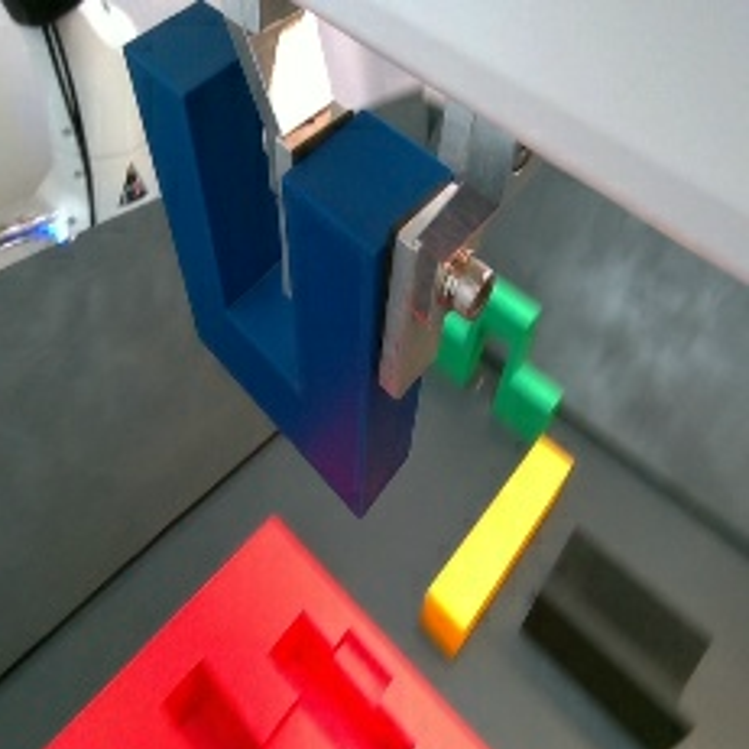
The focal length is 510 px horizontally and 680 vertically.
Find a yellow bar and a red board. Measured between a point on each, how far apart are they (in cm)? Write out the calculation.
Yellow bar: pixel (468, 585), depth ≈ 41.7 cm
Red board: pixel (270, 698), depth ≈ 33.7 cm
Offset in the image plane ≈ 15.9 cm
Depth offset = 41.7 - 33.7 = 8.0 cm
Total distance = sqrt(offset in the image plane^2 + depth offset^2) = sqrt(15.9^2 + 8.0^2) = 17.8 cm
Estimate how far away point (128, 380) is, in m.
0.444
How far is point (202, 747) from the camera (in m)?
0.357
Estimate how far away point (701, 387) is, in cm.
53.8
